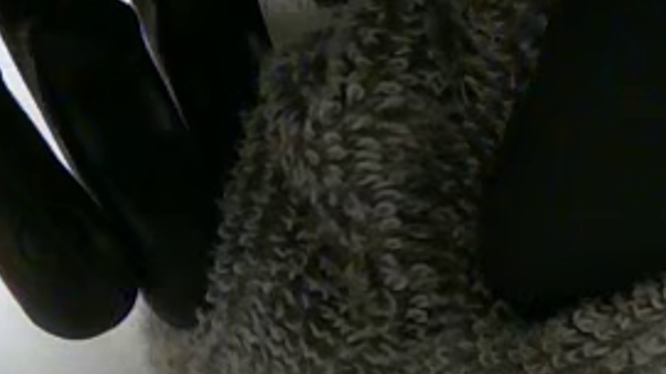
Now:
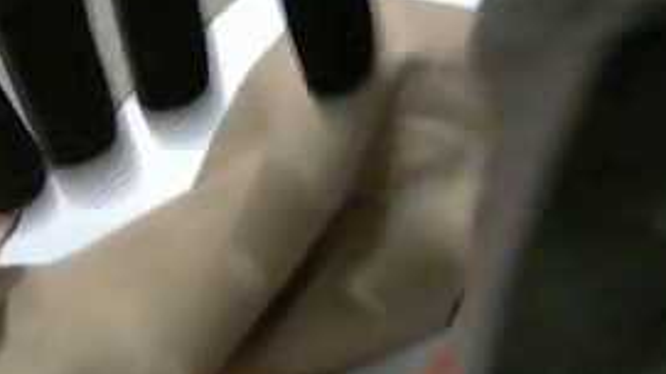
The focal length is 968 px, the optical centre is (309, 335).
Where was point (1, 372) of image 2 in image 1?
out of view
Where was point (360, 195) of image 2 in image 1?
out of view
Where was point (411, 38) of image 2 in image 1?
out of view
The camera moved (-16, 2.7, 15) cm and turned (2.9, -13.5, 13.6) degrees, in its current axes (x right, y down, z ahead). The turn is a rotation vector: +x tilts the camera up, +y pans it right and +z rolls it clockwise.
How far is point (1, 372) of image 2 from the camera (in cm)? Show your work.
Same point in image 1: out of view, so can't triangulate
Depth ≈ 19.4 cm
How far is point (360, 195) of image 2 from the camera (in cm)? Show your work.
Same point in image 1: out of view, so can't triangulate
Depth ≈ 21.3 cm
